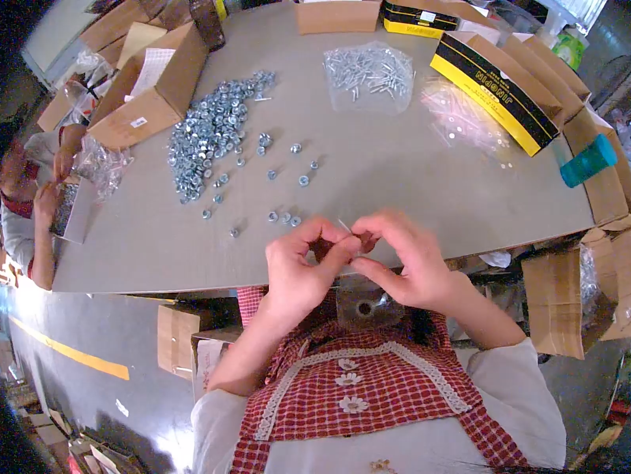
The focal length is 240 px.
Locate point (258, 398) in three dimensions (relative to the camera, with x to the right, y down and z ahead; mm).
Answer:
(-74, 190, 237)

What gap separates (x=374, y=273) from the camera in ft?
0.824

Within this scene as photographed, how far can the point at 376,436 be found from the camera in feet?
0.500

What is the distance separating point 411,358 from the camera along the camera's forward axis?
25.0 centimetres

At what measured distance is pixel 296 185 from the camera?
0.361m

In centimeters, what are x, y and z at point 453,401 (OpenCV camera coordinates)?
(12.9, 16.2, 16.5)

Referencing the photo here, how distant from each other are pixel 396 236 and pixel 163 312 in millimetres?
1033

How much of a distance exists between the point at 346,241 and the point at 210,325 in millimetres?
809

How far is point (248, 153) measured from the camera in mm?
390

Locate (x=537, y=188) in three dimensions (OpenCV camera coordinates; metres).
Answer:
(0.446, -0.102, 0.328)

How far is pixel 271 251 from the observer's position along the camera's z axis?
0.247m

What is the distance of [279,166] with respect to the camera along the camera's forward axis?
373mm

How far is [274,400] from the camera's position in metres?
0.217

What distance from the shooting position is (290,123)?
1.299ft

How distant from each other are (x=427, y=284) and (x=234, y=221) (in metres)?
0.280
